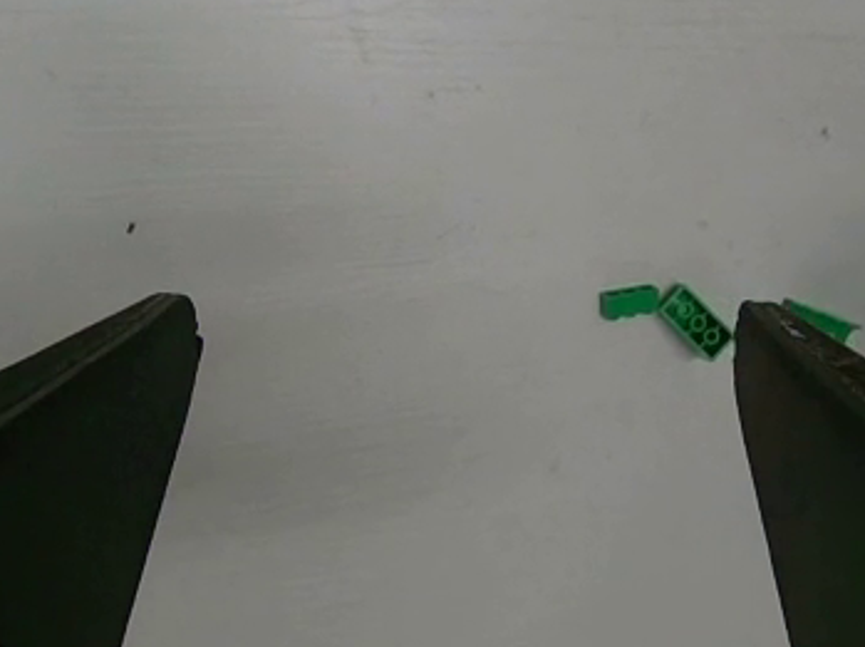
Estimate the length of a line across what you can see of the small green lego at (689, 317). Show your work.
True size ~ 3.4 cm
Endpoints: (666, 294), (721, 349)
Size in the image = sqrt((721 - 666)**2 + (349 - 294)**2) = 78 px
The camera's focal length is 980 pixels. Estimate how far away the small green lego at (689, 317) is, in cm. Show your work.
Depth = focal length * true size / size in the image = 980 * 3.4 / 78 = 42.7 cm
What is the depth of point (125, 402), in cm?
12.4
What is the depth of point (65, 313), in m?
0.338
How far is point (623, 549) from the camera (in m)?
0.439
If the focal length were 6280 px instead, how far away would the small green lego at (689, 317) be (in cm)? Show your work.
Depth = focal length * true size / size in the image = 6280 * 3.4 / 78 = 273.7 cm
